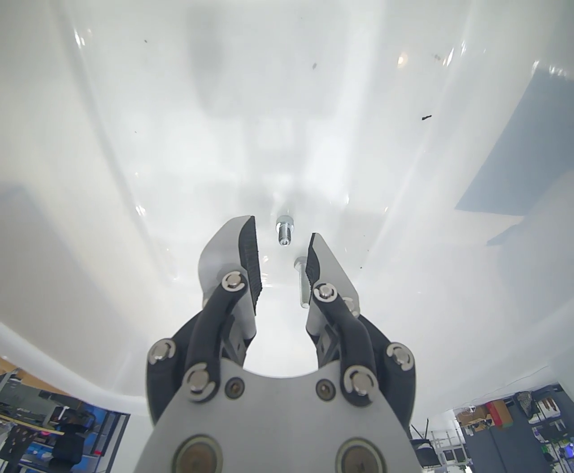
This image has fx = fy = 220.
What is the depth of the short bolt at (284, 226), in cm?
14.9
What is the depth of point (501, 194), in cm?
12.7
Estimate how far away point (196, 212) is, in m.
0.15
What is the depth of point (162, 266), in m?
0.18
